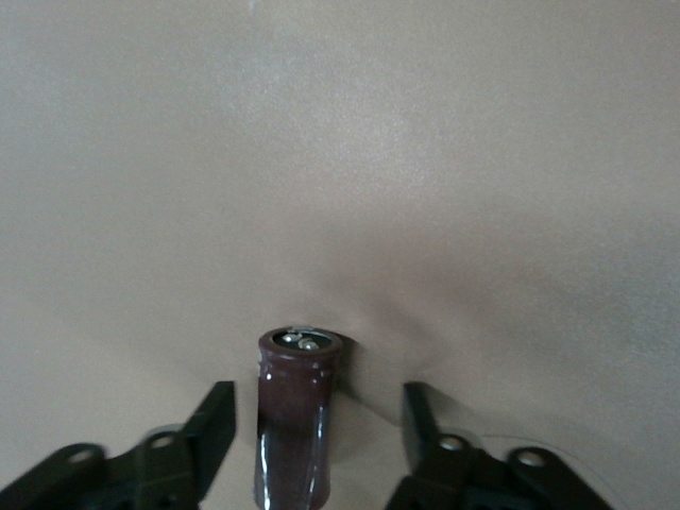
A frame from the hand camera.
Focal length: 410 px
Measured from the camera, the brown capacitor near (299, 414) is 5.3 inches away.
The image puts the surface at (184, 431) at a depth of 4.7 inches.
The distance from the brown capacitor near (299, 414) to the surface at (337, 179) is 3.3 inches.
The scene depth at the surface at (374, 210) is 5.8 inches.
Relative to the camera, the surface at (337, 179) sits at a depth of 5.9 inches.
